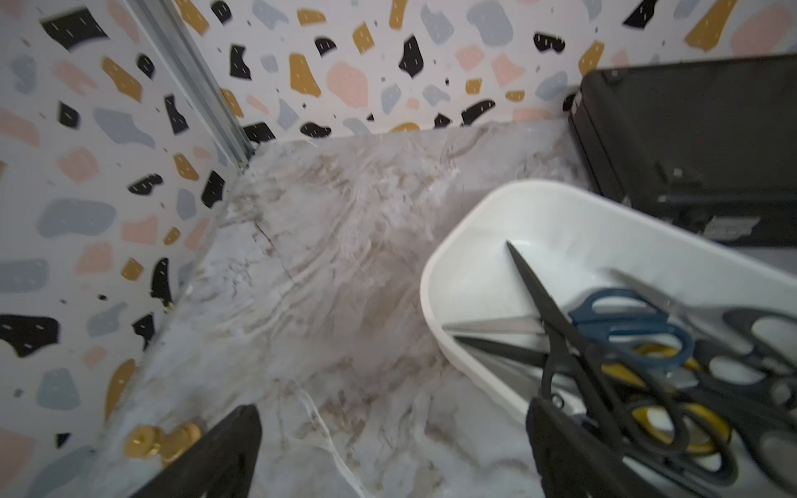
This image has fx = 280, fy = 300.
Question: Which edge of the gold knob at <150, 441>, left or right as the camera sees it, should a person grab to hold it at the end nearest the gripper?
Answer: right

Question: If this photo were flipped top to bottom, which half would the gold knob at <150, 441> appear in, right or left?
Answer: left

